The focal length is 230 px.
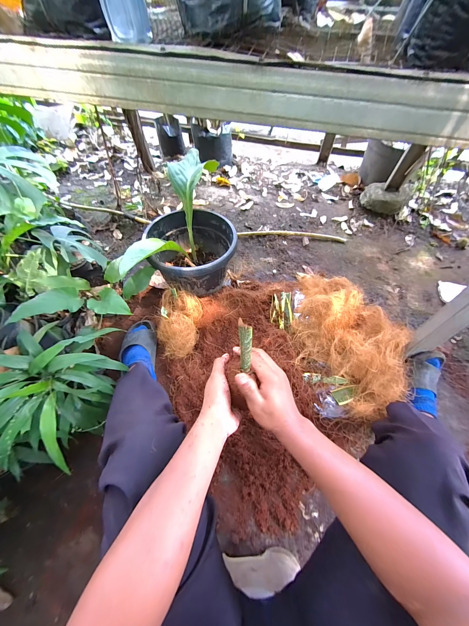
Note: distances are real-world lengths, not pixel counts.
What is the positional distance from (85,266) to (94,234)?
1.031 ft

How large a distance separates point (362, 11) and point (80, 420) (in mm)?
1462

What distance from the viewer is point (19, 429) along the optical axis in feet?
1.668

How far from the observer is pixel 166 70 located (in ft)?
1.292

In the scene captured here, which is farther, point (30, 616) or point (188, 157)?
point (188, 157)

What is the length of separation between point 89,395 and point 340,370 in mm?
705

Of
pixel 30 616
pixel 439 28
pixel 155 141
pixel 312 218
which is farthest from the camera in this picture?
pixel 155 141

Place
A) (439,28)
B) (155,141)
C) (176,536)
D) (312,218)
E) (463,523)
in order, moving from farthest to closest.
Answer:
(155,141), (312,218), (439,28), (463,523), (176,536)

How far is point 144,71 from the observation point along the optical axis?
0.404 meters

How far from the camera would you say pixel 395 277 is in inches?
42.88

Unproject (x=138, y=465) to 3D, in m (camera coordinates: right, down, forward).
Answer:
(-0.136, 0.215, 0.329)

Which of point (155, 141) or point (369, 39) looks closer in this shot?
point (369, 39)

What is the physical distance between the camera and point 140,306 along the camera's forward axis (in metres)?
0.947

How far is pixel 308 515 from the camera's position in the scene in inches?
24.08

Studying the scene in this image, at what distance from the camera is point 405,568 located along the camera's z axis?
258mm

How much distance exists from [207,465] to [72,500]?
582 mm

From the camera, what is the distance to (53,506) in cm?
62.8

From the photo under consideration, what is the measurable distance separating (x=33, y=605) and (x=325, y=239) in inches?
61.10

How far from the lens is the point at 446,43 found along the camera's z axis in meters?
0.387

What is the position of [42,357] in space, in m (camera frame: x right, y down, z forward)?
(-0.451, 0.104, 0.549)

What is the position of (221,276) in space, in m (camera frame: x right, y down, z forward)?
(-0.051, -0.141, 0.907)

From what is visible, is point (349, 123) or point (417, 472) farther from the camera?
point (349, 123)

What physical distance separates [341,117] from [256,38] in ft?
0.828
